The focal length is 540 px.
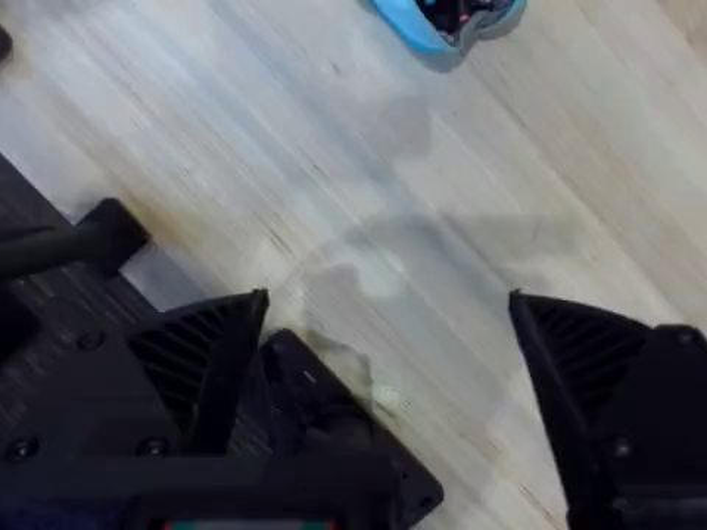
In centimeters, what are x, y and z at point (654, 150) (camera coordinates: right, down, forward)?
(23.5, -8.9, 40.7)

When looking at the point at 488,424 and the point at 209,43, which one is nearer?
the point at 209,43

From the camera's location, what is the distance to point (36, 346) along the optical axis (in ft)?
4.239

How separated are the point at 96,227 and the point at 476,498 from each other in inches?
14.81

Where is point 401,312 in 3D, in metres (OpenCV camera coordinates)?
(0.039, 0.039, 0.438)

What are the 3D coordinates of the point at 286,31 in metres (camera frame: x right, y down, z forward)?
(-0.050, -0.177, 0.409)

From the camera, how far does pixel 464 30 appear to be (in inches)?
14.54

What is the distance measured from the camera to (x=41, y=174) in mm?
437

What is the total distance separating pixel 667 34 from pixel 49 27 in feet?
1.539

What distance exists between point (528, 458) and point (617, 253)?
7.38 inches

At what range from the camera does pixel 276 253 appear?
1.432 feet

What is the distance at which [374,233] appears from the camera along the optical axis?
42.9 centimetres

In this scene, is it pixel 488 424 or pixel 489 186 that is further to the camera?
pixel 488 424

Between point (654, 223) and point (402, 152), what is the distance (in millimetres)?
208

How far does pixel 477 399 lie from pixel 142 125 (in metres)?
0.348

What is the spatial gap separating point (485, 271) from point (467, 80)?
15.0cm

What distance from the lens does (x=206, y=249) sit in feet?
1.441

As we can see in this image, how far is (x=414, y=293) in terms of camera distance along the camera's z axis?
0.435m

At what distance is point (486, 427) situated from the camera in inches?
17.71

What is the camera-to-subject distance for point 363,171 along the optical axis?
0.422 metres
